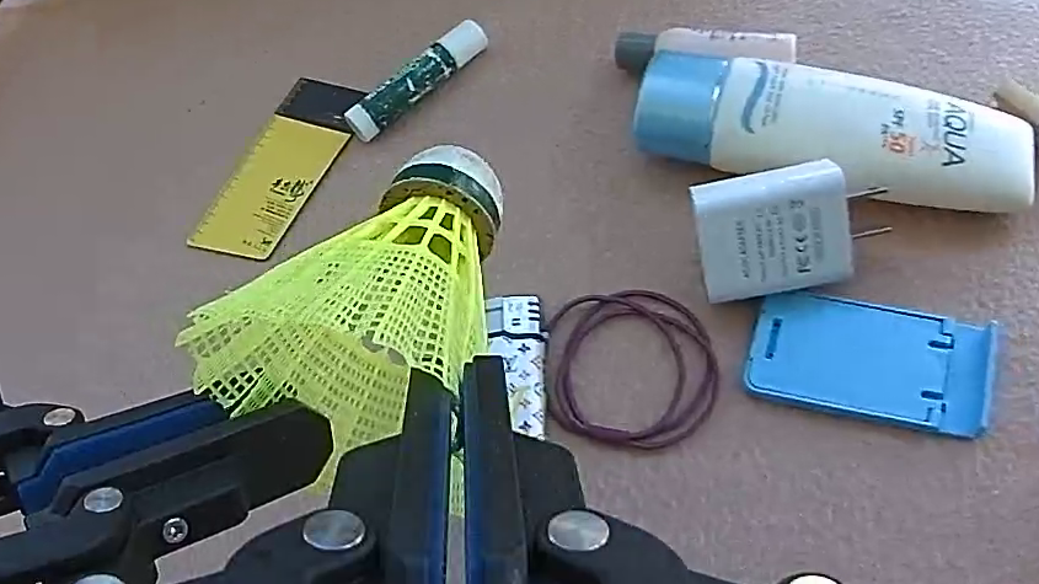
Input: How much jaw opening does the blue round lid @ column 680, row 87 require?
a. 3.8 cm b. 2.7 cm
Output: b.
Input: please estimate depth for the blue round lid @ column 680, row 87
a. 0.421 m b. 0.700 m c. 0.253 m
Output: c.
